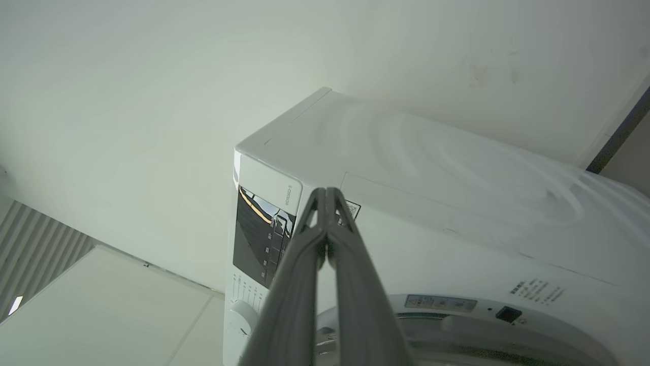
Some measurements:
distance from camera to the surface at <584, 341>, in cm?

27.0 cm

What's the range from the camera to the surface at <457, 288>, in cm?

27.5 cm

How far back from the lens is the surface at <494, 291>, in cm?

26.3 cm

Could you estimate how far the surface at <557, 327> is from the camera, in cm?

26.6 cm

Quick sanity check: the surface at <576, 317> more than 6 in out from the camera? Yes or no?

Yes

